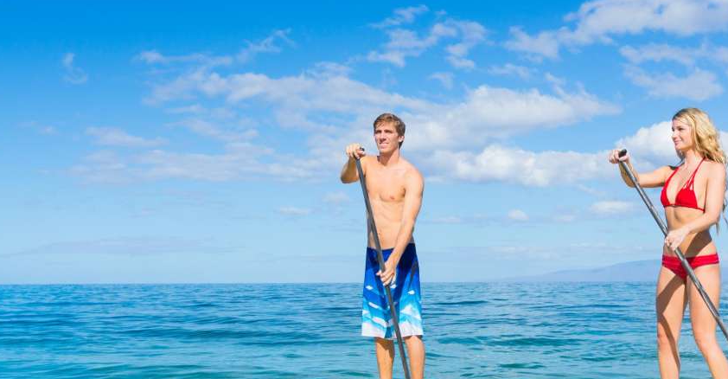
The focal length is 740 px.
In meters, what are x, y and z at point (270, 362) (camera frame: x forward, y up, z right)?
(11.90, -2.79, -1.51)

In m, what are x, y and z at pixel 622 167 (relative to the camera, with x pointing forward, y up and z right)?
(6.04, 0.18, 2.15)

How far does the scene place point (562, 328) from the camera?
17148 millimetres

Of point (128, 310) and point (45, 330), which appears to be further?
point (128, 310)

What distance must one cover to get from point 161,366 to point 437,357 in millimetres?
4422

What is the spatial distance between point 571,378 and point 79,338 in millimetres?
10896

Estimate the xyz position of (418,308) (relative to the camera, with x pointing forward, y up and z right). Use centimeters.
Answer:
(640, -104, 48)

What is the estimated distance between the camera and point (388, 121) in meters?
6.55

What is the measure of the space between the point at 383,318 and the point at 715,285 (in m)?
2.75

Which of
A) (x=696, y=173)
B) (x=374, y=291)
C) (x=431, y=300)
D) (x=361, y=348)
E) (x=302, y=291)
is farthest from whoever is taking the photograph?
(x=302, y=291)

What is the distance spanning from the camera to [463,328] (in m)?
17.5

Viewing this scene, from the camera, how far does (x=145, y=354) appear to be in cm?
1302

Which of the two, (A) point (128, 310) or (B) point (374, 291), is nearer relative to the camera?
(B) point (374, 291)

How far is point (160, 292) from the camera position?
170 feet

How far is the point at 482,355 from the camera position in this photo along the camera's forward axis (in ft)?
41.1

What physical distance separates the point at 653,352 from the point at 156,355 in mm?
8544

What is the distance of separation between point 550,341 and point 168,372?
752cm

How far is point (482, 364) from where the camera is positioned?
11.4m

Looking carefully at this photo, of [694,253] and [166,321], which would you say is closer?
[694,253]

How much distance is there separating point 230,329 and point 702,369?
11266 millimetres

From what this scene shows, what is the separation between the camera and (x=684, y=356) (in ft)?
38.3

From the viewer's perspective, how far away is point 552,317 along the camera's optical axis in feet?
68.1

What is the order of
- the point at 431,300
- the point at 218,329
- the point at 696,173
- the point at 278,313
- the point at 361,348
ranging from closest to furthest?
the point at 696,173
the point at 361,348
the point at 218,329
the point at 278,313
the point at 431,300
